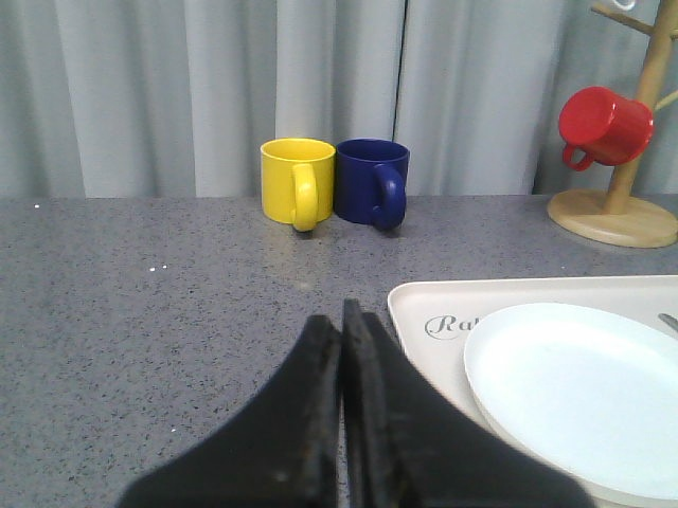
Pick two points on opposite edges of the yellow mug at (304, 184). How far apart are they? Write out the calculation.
Physical size ≈ 8.4 cm
Opposite edges: (262, 184), (333, 184)
Size in the image = 333 - 262 = 71 px
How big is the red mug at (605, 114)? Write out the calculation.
Physical size ≈ 8.8 cm
Opposite edges: (602, 86), (611, 165)
Size in the image = √((611 - 602)² + (165 - 86)²) = 80 px
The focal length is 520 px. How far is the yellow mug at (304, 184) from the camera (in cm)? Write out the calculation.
Depth = focal length × physical size / size in the image = 520 × 8.4 / 71 = 61.5 cm
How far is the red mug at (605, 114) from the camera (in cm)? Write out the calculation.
Depth = focal length × physical size / size in the image = 520 × 8.8 / 80 = 57.2 cm
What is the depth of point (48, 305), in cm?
45.2
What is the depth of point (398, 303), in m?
0.47
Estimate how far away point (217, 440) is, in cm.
6.8
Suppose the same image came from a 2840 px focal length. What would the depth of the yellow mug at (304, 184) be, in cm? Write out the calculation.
Depth = focal length × physical size / size in the image = 2840 × 8.4 / 71 = 336.0 cm
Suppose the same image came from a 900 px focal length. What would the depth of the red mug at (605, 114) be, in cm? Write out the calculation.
Depth = focal length × physical size / size in the image = 900 × 8.8 / 80 = 99.0 cm
